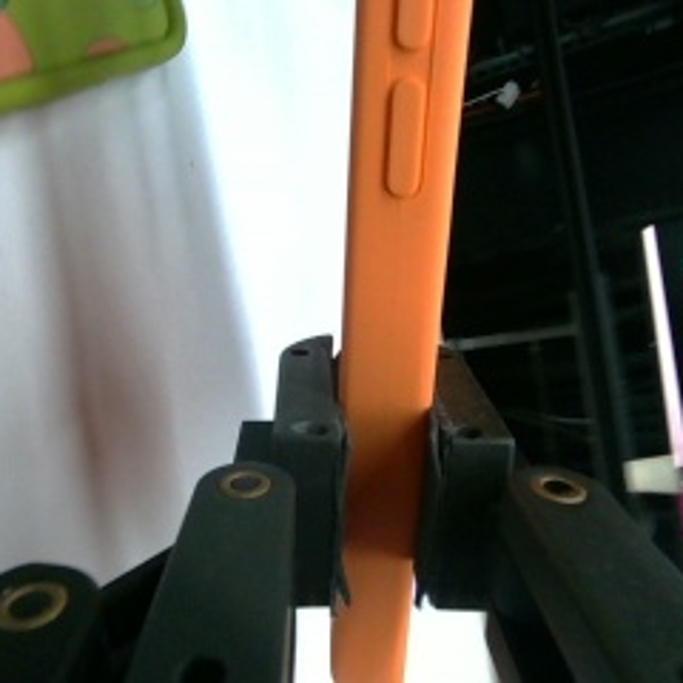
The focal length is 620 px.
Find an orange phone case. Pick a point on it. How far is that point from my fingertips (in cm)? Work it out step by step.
Where the fingertips would meet: pixel (352, 388), depth ≈ 11.2 cm
Orange phone case: pixel (411, 32), depth ≈ 6.7 cm
Forward = object depth − fingertip depth = 6.7 − 11.2 = -4.5 cm
Right of the fingertips ≈ 0.3 cm
Down from the fingertips ≈ -4.2 cm
Distance = √(forward² + right² + down²) = √((-4.5)² + 0.3² + (-4.2)²) = 6.2 cm
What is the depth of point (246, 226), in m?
0.22
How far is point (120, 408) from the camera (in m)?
0.15
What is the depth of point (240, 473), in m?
0.07
